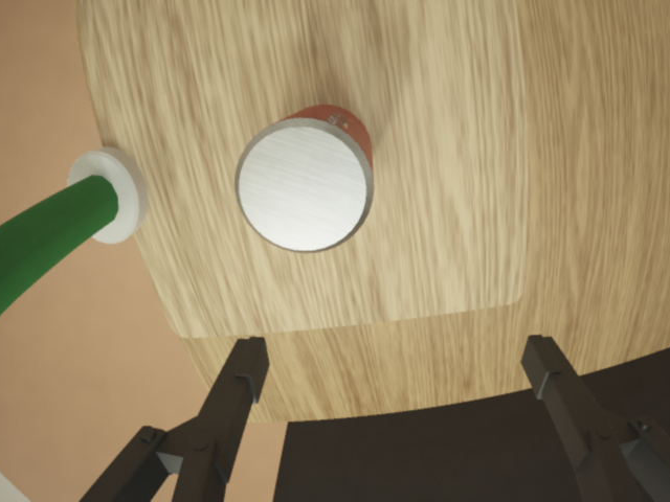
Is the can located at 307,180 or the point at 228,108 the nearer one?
can located at 307,180
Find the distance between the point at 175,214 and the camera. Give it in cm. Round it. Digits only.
32
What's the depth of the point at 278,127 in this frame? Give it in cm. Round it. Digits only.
18
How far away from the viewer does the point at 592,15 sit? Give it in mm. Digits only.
214
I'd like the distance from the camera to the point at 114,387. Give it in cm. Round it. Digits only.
140
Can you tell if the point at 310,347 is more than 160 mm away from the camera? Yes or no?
Yes.
